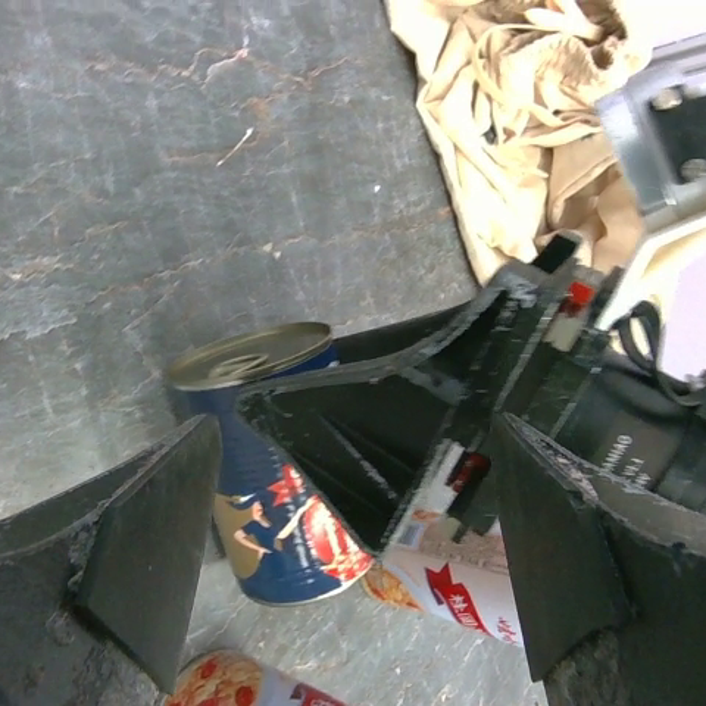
If the hand keeps moving straight where it points, how far until the fingertips are level with the cloth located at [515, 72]?
Answer: 0.355 m.
How far ahead of the fingertips is the tall can located at [291, 555], measured along the gripper's pointing direction?
Answer: 0.006 m.
Left or right of the claw is the cloth?
Answer: Right.
The gripper needs to line up with the tall can located at [291, 555]; what side-to-side move does that take?
Answer: Left by 0.027 m.
